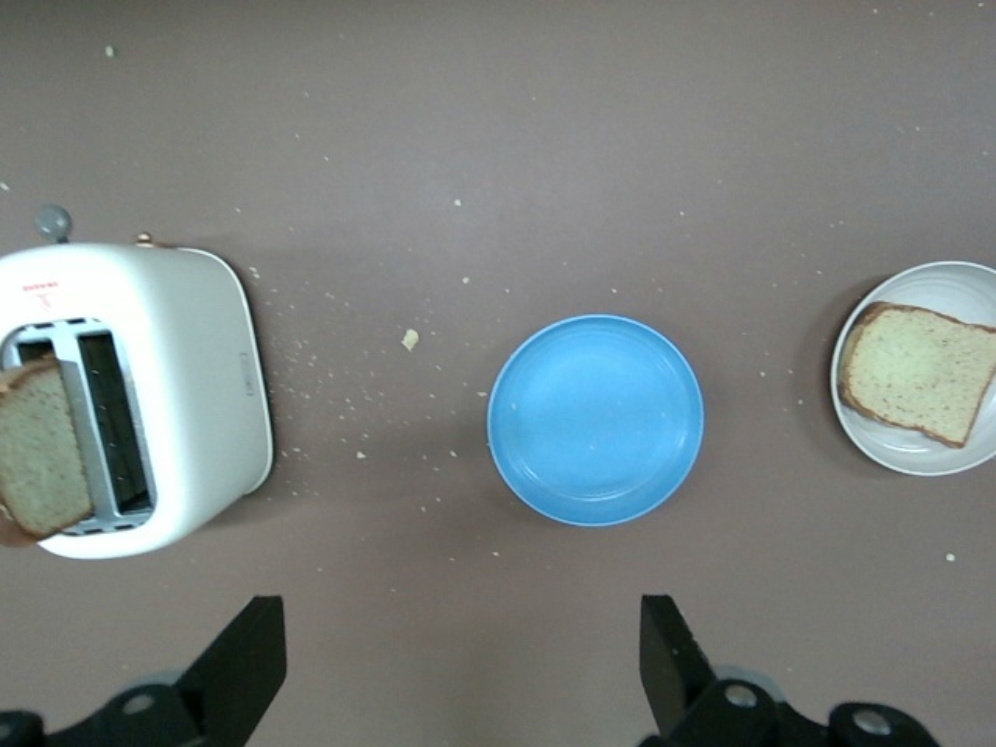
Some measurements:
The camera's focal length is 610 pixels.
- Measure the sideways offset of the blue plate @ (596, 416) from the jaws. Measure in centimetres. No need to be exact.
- About 10 centimetres right.
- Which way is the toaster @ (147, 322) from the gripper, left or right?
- It's left for the toaster @ (147, 322).
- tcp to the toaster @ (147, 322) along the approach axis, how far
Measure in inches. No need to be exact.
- 10 inches from the fingertips.
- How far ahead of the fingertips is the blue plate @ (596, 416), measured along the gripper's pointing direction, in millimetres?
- 408 millimetres in the pointing direction.
